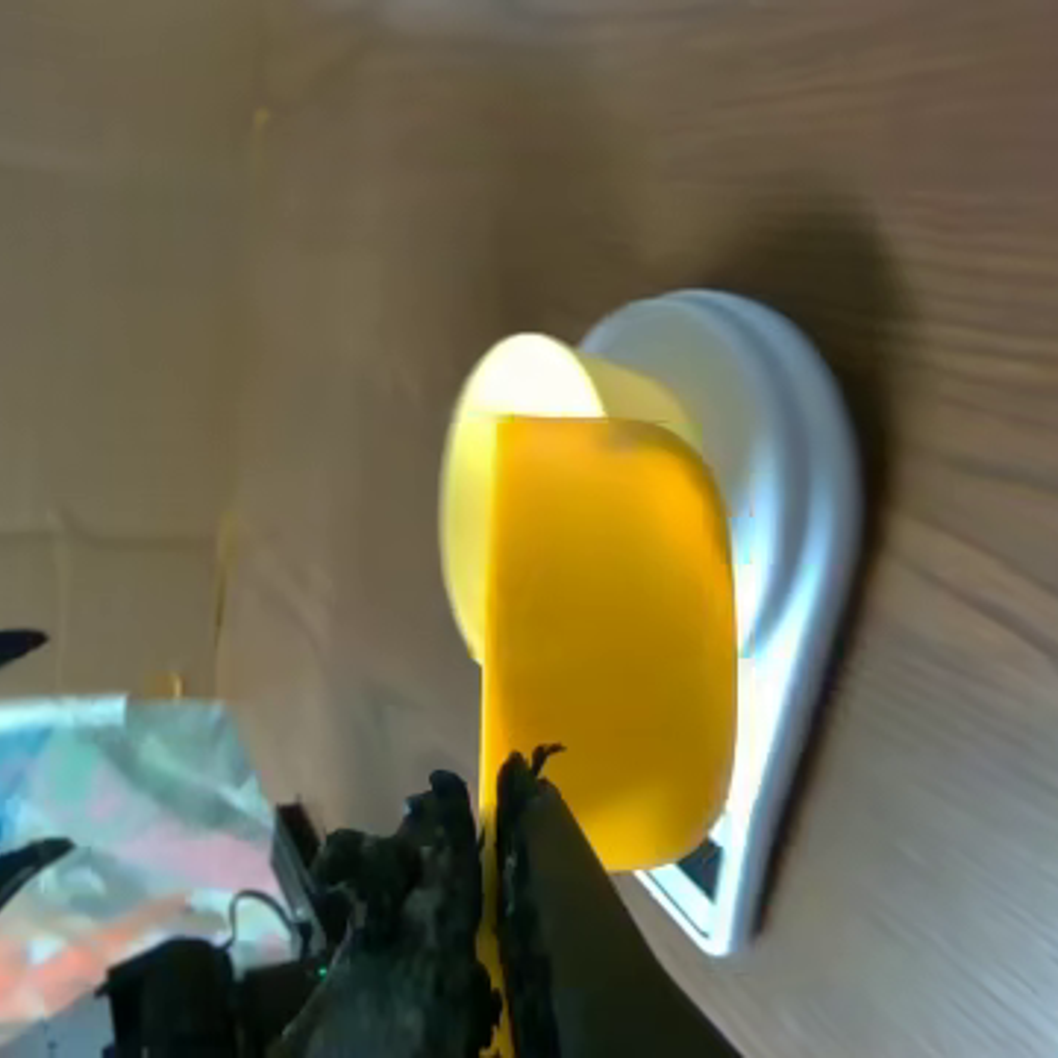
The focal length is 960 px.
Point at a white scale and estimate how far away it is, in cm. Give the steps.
Pixel: (733, 357)
Opposite edges: (705, 292), (769, 861)
Size in the image = √((769 − 705)² + (861 − 292)²) = 573 px
True size ≈ 19.5 cm
Distance from the camera = focal length × true size ÷ size in the image = 960 × 19.5 ÷ 573 = 32.7 cm
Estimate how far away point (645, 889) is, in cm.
39.2
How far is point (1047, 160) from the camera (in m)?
0.247
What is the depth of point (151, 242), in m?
1.001
